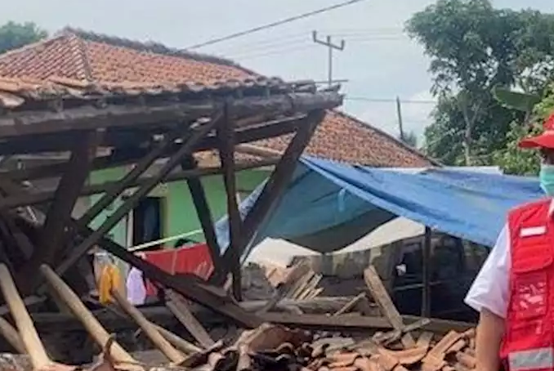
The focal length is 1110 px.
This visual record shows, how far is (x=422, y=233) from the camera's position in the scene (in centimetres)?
1280

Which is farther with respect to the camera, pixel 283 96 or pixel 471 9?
pixel 471 9

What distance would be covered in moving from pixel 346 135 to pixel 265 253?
1005cm

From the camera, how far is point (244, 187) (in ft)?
73.0

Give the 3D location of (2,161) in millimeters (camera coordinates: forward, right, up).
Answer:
(9733, -2360, 204)

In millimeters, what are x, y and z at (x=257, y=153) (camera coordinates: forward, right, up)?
(13880, -236, 400)

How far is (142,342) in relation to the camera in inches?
337

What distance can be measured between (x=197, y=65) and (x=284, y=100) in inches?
602

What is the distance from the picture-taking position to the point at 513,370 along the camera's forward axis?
3.35 metres

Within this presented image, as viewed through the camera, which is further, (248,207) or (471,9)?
(471,9)

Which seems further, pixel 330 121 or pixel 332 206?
pixel 330 121

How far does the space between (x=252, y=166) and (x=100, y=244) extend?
1.97 meters

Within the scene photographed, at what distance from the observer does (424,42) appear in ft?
91.2

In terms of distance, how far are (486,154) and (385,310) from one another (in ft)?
59.1

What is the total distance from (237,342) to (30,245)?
2785 mm

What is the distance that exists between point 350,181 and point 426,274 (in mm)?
1534

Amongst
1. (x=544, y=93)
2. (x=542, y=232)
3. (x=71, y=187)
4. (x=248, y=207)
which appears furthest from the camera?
(x=544, y=93)

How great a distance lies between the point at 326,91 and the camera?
9.72 m

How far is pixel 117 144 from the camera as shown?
980cm

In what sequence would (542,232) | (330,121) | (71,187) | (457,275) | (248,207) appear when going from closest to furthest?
(542,232)
(71,187)
(248,207)
(457,275)
(330,121)

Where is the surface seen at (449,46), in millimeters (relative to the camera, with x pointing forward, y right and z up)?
(27479, 4276, 3448)

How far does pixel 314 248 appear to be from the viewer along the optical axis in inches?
542

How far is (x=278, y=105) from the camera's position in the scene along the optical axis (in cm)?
931
